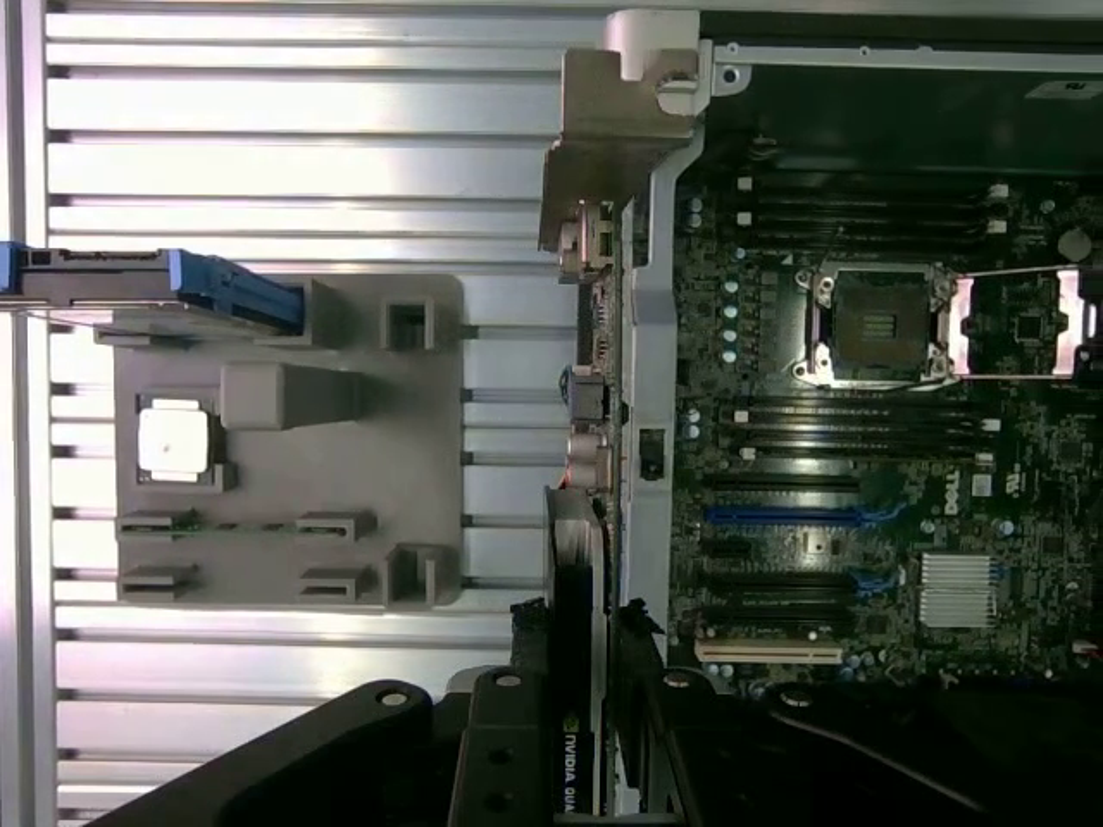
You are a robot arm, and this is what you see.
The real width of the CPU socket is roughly 0.08 m.
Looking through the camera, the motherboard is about 0.41 m away.
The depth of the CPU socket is 0.40 m.
